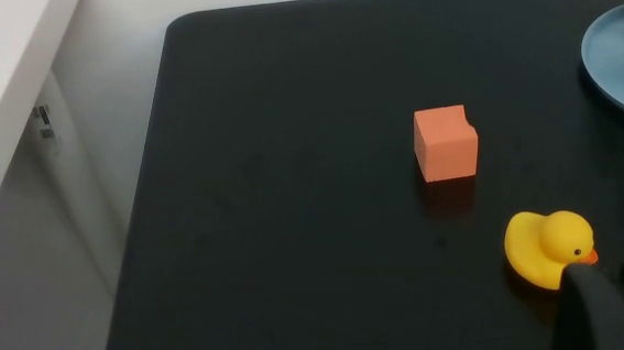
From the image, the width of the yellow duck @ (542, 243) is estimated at 5.2 centimeters.
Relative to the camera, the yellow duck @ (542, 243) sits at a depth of 41.2 centimeters.
